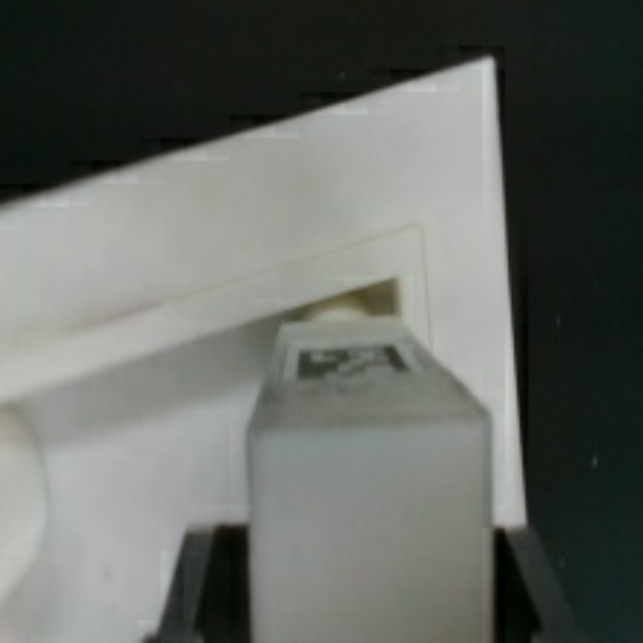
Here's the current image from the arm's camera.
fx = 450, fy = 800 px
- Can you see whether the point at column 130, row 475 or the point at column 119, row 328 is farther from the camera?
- The farther one is the point at column 130, row 475.
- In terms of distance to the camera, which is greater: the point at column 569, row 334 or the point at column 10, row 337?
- Looks like the point at column 569, row 334.
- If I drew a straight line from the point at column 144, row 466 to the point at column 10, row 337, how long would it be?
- I'd say 4.5 centimetres.
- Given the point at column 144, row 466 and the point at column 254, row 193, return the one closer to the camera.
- The point at column 254, row 193 is closest.
